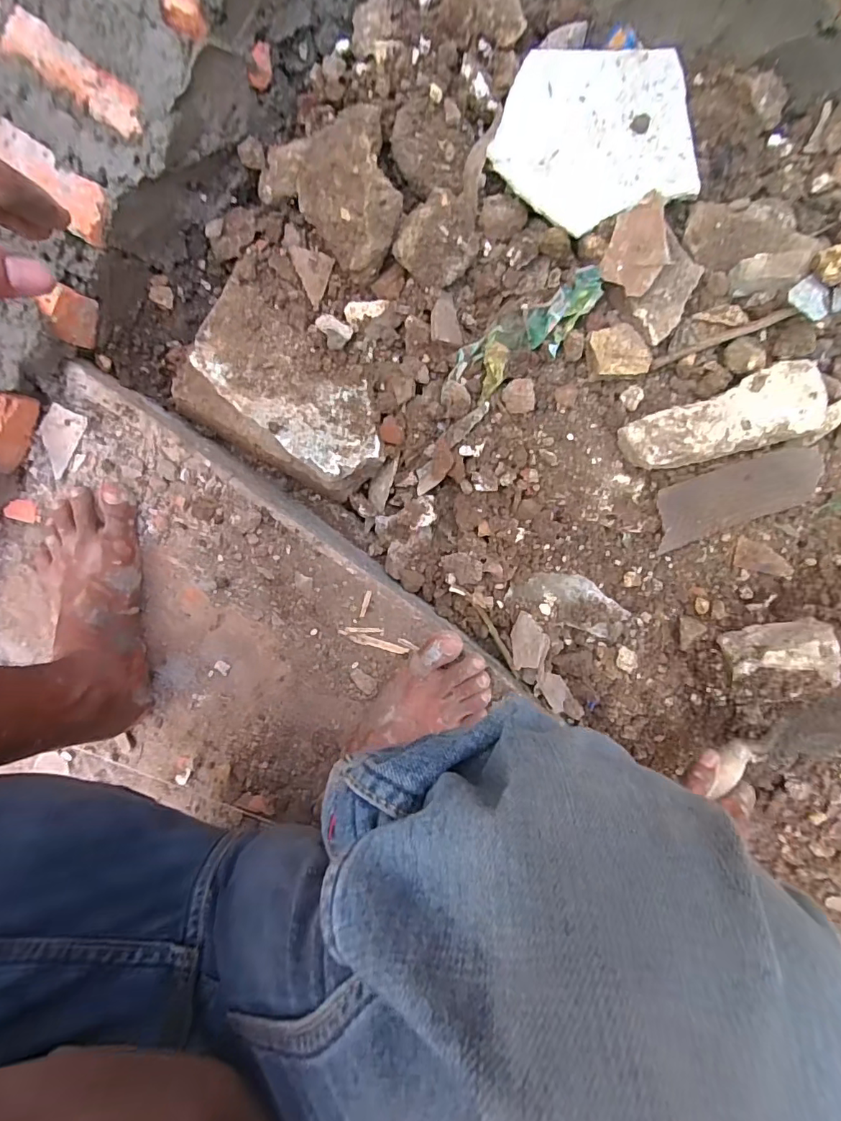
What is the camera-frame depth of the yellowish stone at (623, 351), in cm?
46.3
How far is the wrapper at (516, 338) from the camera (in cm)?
45.3
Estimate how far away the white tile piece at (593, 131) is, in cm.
43.8
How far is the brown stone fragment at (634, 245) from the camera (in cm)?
43.7
